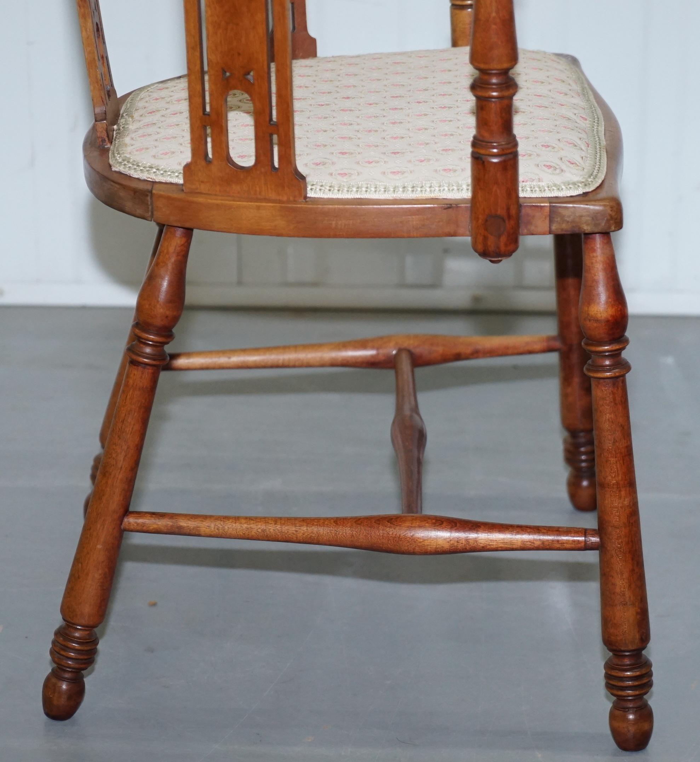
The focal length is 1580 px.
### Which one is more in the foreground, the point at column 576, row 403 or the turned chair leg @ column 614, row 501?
I'd say the turned chair leg @ column 614, row 501.

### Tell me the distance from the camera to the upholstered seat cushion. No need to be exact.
The depth is 1.3 metres.

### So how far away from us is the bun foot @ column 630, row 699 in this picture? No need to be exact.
Somewhere near 1.3 metres.

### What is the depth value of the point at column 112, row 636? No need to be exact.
About 1.5 metres from the camera.

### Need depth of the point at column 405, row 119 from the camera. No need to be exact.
Depth: 1.3 metres.

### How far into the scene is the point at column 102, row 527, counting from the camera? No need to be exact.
Close to 1.3 metres.

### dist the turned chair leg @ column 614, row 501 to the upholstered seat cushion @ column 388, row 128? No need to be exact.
Roughly 0.4 metres.

